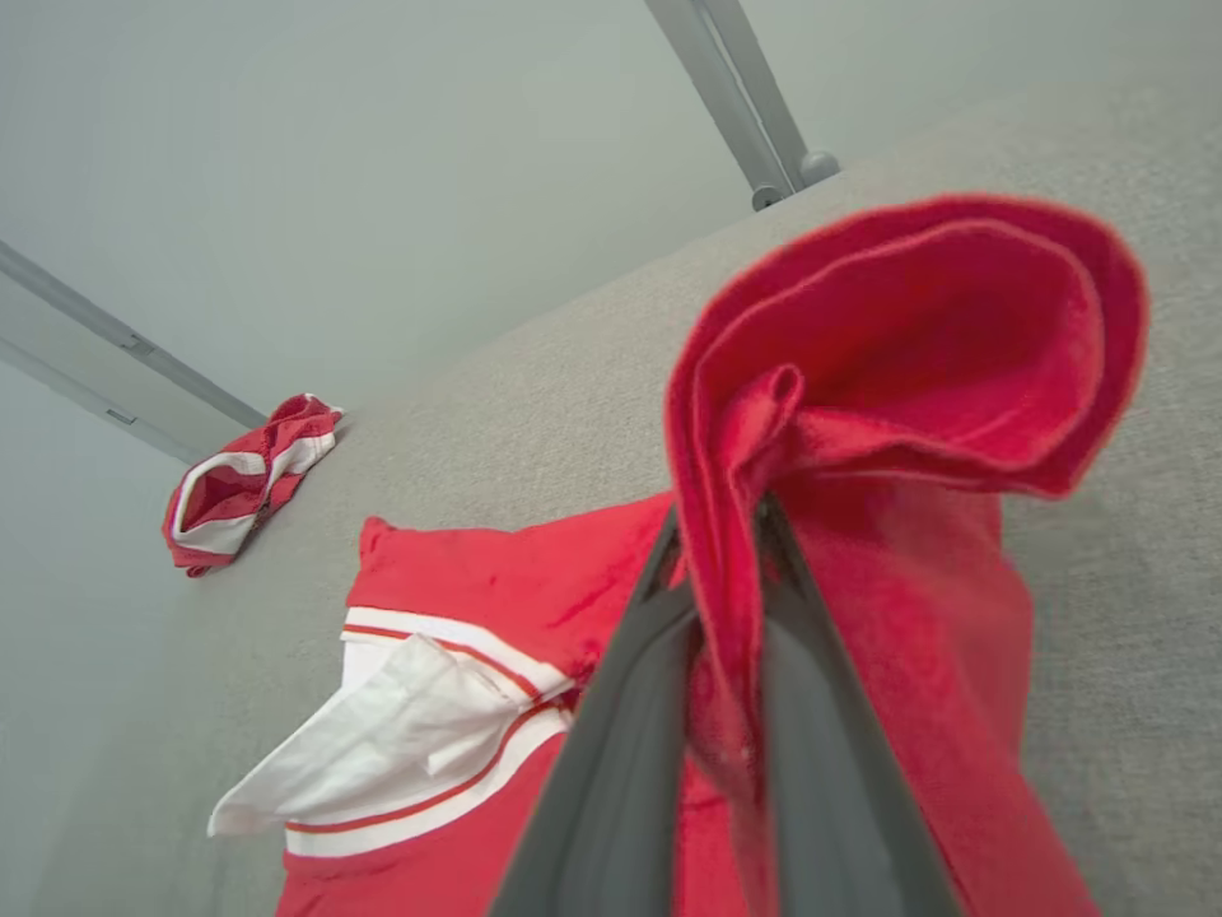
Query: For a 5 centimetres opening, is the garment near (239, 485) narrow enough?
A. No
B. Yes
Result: A
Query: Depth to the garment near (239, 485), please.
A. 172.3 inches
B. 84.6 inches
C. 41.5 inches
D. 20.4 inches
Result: D
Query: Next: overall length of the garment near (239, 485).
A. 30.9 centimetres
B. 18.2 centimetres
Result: B
